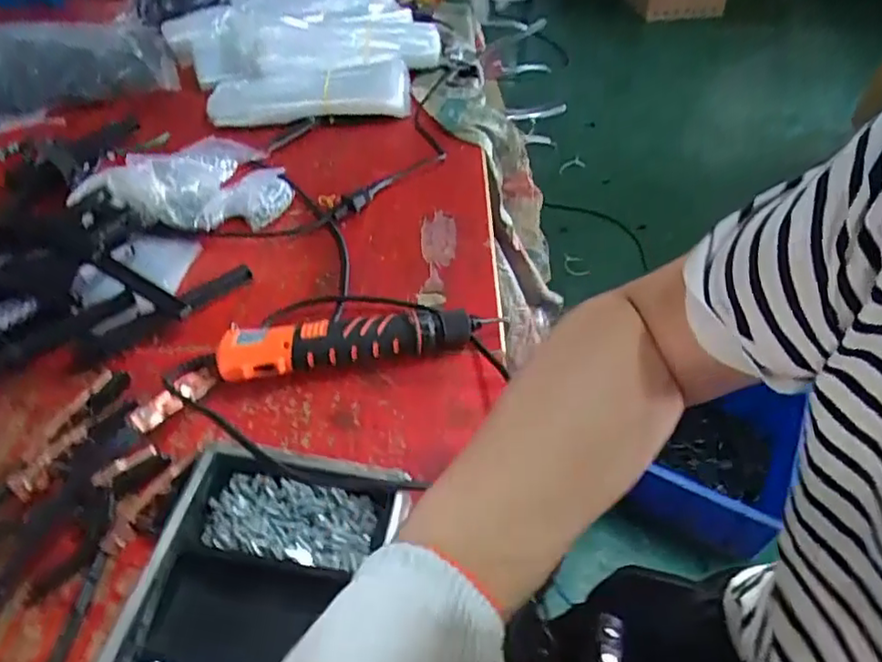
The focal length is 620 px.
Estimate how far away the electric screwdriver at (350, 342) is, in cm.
56.8
